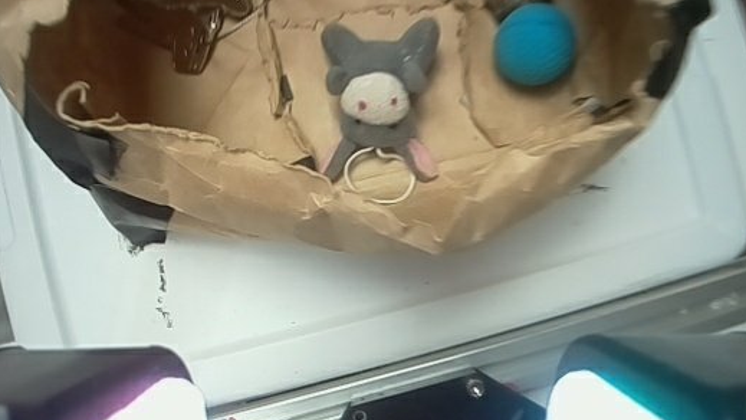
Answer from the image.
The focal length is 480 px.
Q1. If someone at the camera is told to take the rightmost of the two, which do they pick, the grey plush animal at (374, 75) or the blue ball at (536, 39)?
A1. the blue ball

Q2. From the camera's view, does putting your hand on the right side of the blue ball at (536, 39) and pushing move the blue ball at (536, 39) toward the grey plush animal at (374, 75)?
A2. yes

